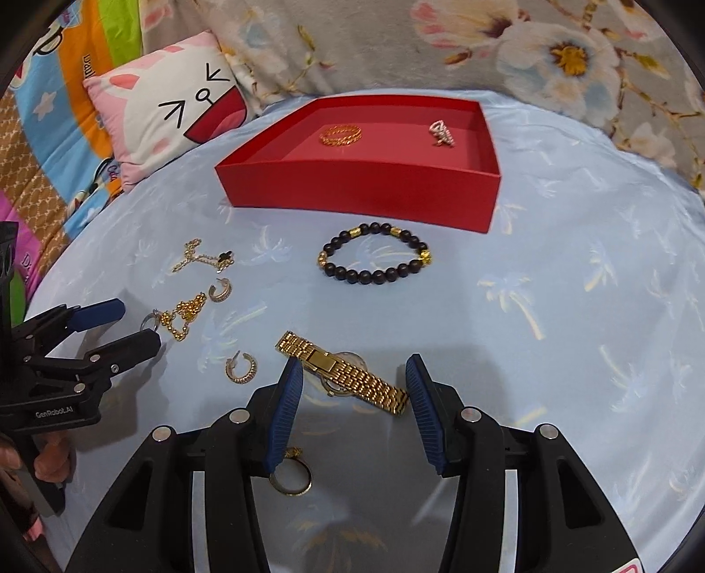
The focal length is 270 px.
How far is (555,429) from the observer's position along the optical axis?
6.2 cm

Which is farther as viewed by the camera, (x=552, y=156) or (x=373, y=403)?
(x=552, y=156)

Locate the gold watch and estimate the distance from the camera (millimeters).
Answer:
(342, 373), 126 millimeters

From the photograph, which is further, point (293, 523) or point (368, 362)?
point (368, 362)

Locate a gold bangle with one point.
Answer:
(340, 134)

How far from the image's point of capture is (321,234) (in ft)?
0.661

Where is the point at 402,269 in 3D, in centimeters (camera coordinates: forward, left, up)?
(16.4, -2.9, 1.7)

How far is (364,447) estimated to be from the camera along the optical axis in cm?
10.9

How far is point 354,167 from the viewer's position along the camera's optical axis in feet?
0.579

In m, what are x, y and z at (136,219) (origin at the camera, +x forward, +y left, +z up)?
(0.289, 0.313, 0.111)

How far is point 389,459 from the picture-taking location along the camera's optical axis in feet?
0.340

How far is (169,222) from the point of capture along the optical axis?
0.259 m

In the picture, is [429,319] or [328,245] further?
[328,245]

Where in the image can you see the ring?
(291,476)

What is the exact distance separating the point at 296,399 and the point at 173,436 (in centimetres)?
5.6

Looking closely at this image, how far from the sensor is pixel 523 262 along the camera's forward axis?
6.42 inches

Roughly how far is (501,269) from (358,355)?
0.110m

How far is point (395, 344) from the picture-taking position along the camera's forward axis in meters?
0.139

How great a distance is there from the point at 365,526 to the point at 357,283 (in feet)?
0.440

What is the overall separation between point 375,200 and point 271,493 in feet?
0.644
